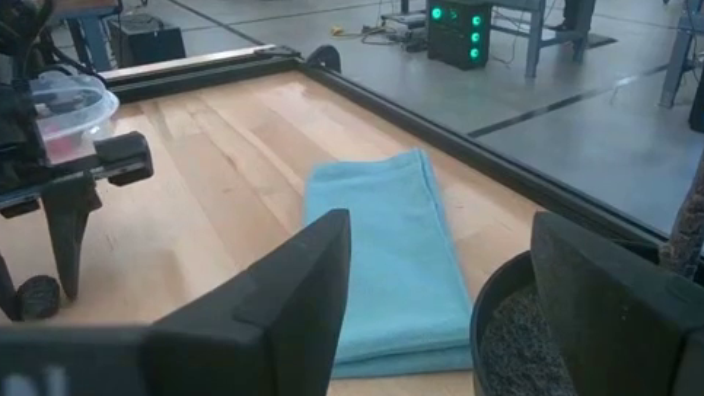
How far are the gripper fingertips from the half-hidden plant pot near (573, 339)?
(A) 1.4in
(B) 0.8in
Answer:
A
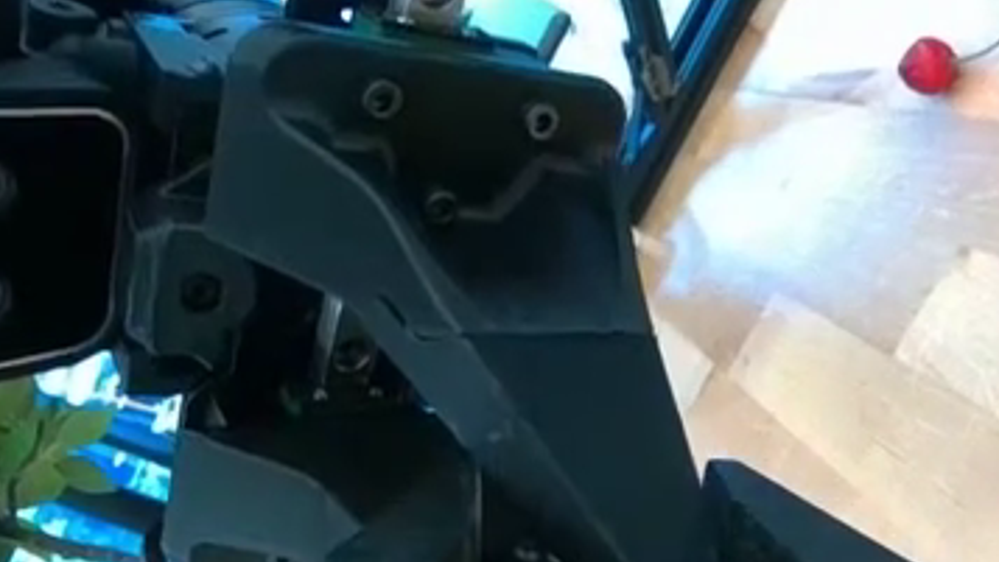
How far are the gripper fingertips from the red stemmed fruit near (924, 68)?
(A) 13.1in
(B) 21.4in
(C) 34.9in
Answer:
A
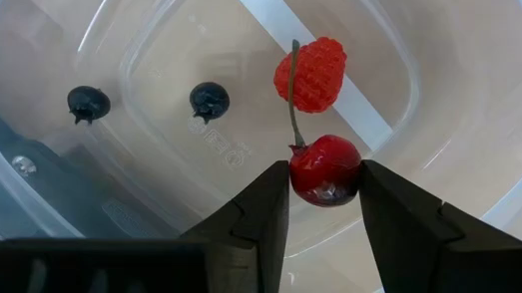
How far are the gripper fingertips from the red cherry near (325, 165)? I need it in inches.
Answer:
0.6in
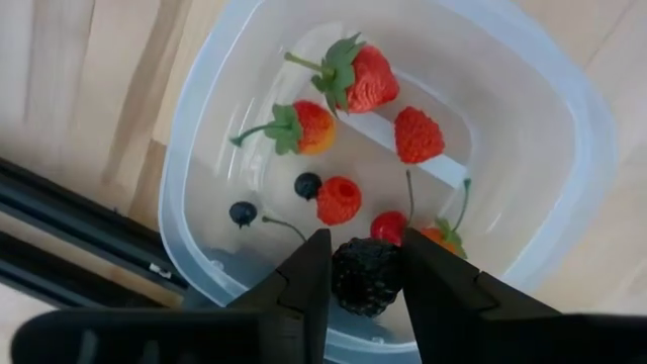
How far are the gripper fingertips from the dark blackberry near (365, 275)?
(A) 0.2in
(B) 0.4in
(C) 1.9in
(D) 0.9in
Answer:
D
